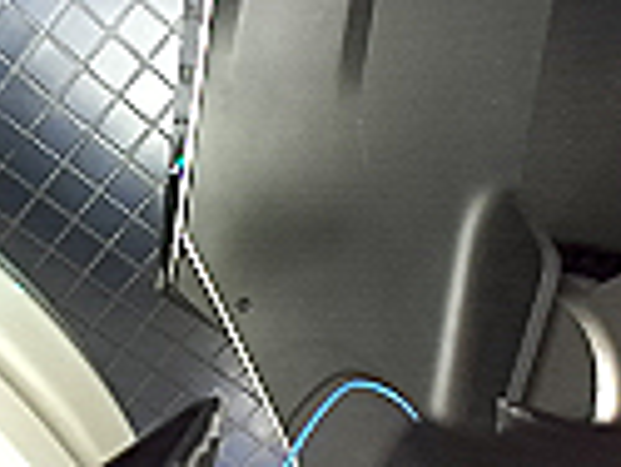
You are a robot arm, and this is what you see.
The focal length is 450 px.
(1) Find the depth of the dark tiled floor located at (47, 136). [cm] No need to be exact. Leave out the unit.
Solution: 53
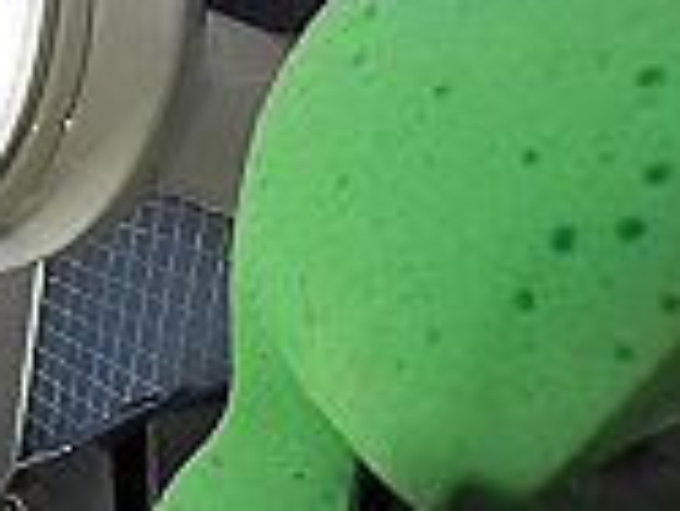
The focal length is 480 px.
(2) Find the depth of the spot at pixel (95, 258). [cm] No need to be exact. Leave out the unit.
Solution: 88
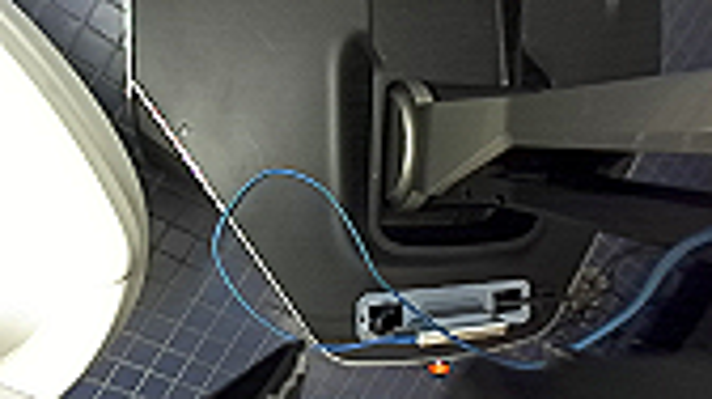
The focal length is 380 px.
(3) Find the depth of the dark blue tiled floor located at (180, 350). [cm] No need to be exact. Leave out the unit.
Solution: 71
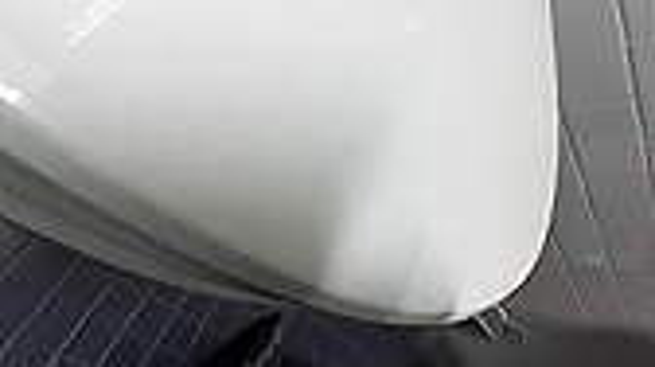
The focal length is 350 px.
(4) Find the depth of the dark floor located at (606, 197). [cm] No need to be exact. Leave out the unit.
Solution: 58
